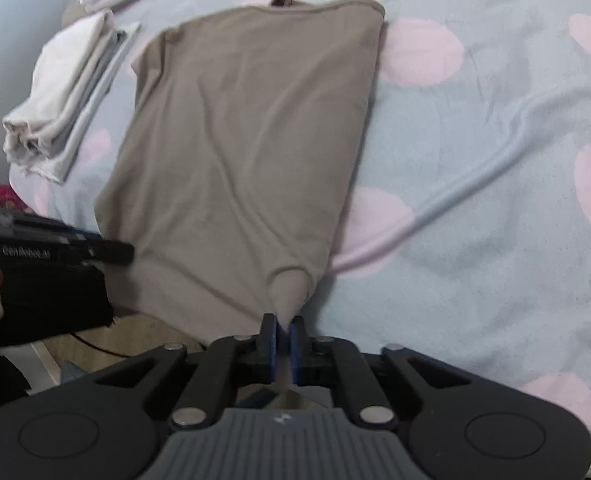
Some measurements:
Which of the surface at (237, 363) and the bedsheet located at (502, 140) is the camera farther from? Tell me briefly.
The bedsheet located at (502, 140) is farther.

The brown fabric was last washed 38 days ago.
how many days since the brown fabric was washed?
It was last washed 38 days ago.

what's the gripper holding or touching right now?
It has the bottom edge of the brown fabric between its fingertips.

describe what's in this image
A wrist-camera view of a black gripper at the edge of a surface covered in pale blue-grey fabric with pink dots, with a brown garment or cloth spread out, a folded light-coloured stack at the upper left and another black device at the left edge.

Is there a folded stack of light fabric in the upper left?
Yes, a stack of folded light-coloured fabric is in the upper left.

